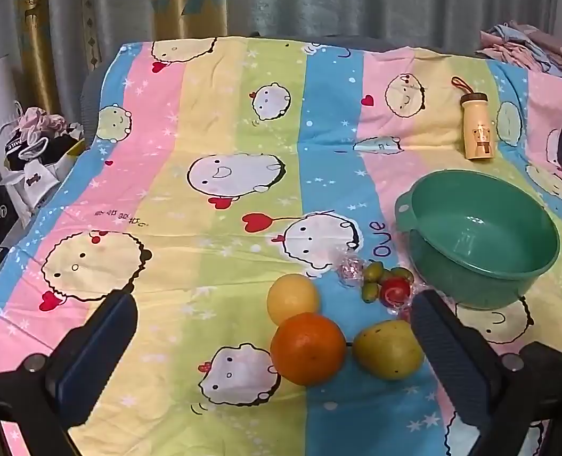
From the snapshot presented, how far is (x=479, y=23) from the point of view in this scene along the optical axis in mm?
895

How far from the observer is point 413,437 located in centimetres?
21.7

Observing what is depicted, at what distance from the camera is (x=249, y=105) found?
0.615 m

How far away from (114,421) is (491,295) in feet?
1.271

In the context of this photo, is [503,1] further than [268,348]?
Yes

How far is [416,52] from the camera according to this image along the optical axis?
56.3 centimetres

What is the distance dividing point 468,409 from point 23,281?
1.549 feet

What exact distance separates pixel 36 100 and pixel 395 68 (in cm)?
119.5

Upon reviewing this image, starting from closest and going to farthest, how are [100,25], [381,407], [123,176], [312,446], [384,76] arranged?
[312,446] < [381,407] < [123,176] < [384,76] < [100,25]

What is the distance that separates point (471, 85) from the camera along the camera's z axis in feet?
1.945

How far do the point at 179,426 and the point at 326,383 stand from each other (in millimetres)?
135

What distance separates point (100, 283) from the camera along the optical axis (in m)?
0.352

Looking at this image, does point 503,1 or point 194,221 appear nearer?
point 194,221

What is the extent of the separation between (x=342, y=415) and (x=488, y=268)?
276 millimetres

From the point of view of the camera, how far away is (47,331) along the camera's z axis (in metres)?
0.289

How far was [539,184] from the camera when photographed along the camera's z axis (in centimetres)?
54.4

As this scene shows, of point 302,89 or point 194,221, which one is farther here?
point 302,89

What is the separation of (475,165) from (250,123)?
1.556 ft

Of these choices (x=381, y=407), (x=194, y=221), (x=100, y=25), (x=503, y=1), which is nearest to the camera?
(x=381, y=407)

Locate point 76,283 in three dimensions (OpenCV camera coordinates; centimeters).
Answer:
(-25.3, 7.5, 34.5)

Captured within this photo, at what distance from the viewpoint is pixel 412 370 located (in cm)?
24.9

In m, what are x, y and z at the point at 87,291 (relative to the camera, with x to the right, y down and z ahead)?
(-0.233, 0.081, 0.341)

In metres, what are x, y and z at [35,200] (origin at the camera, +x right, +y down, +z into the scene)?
(-0.518, -0.046, 0.548)
